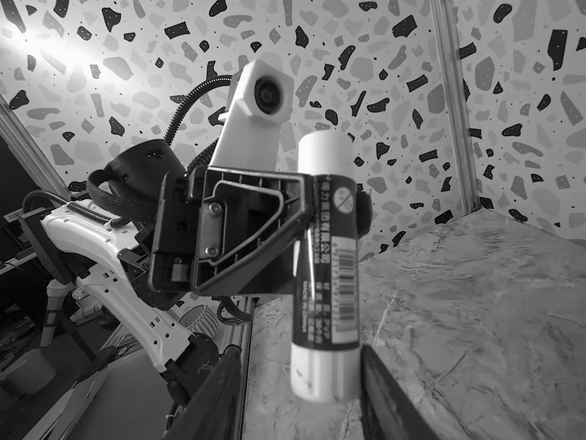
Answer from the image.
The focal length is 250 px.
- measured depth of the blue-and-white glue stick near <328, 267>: 0.084 m
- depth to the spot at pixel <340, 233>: 0.086 m
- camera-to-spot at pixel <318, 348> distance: 0.081 m
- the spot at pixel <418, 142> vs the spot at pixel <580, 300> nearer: the spot at pixel <580, 300>
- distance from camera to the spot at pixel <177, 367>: 0.411 m
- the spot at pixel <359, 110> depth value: 0.652 m
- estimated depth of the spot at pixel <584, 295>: 0.386 m
